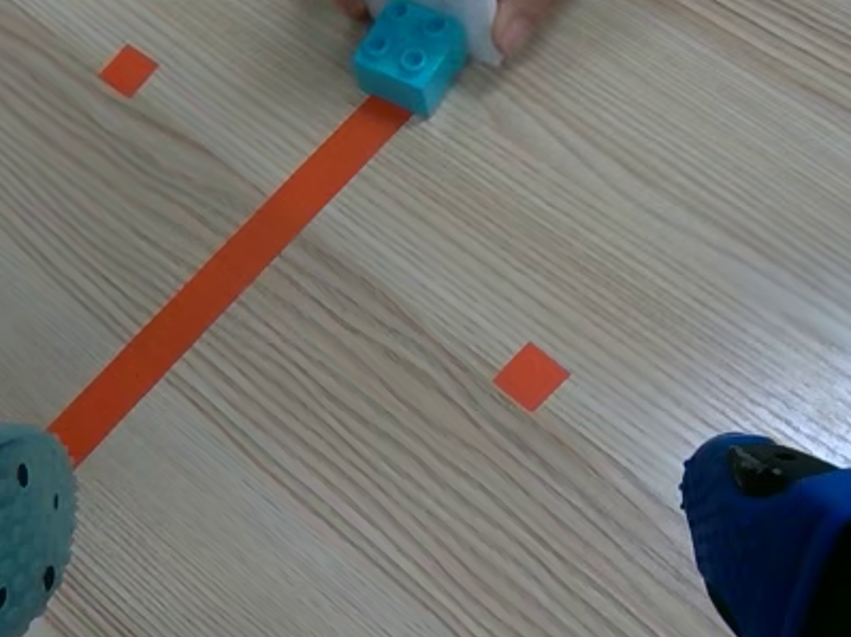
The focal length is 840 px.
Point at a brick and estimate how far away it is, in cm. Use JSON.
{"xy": [406, 52], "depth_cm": 31.3}
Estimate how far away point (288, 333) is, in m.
0.31
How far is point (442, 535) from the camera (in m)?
0.29
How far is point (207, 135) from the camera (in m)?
0.34
